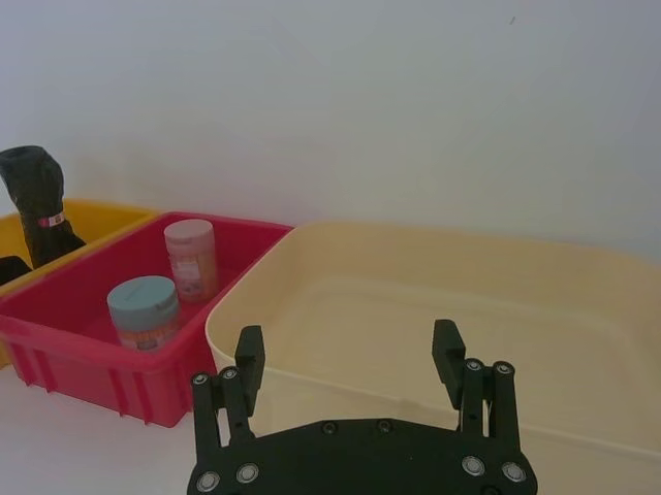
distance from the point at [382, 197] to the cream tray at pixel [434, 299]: 5.0 inches
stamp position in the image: Stamp not found
